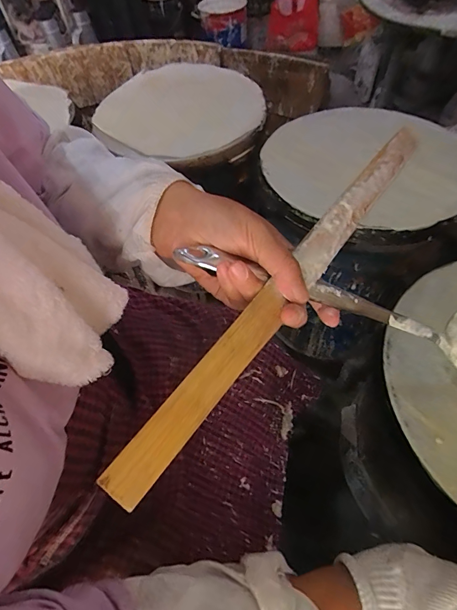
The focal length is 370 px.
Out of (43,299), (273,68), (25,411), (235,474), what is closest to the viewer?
(43,299)

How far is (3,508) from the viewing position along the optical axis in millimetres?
226

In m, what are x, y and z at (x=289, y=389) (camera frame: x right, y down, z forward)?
(0.109, 0.152, 0.658)

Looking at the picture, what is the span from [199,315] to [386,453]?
1.152 ft

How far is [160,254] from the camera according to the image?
0.31m

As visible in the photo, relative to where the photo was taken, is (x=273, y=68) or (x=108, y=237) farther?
(x=273, y=68)

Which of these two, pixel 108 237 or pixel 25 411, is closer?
pixel 25 411

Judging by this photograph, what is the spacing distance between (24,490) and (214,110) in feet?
2.86

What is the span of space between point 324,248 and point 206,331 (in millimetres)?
327

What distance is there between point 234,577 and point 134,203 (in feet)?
1.07

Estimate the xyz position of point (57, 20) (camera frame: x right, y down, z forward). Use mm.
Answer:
(-926, -1536, 1975)

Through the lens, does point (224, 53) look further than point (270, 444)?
Yes

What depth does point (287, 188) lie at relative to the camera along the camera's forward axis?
0.63 meters

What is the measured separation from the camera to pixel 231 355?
24.3 centimetres

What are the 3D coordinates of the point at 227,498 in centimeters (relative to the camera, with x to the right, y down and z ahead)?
(-0.1, 29.8, 56.2)

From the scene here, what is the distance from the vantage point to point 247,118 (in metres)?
0.82

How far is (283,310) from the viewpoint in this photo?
257mm

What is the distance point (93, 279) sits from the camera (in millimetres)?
273

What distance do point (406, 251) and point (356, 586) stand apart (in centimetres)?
48.7

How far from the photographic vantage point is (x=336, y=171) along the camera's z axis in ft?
2.07

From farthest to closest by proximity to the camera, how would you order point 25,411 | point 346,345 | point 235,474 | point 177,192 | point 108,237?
point 346,345, point 235,474, point 108,237, point 177,192, point 25,411

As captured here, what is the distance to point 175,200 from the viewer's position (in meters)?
0.28

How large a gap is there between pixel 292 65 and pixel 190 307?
98.8cm
